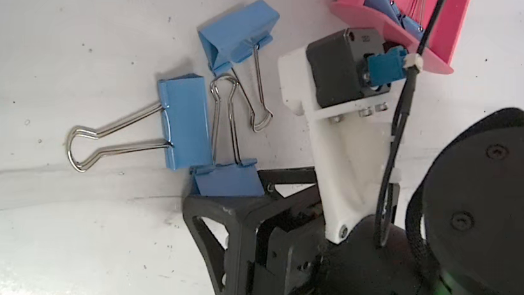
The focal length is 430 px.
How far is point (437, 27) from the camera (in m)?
0.454
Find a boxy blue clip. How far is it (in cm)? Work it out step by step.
Pixel: (181, 102)
Edge pixels: (69, 132), (207, 119)
Apparent size = sqrt((207 - 69)^2 + (132 - 119)^2) = 139 px
Real size ≈ 7.6 cm
Distance = focal length * real size / apparent size = 430 * 7.6 / 139 = 23.5 cm
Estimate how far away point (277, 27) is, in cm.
31.3
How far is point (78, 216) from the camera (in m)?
0.231
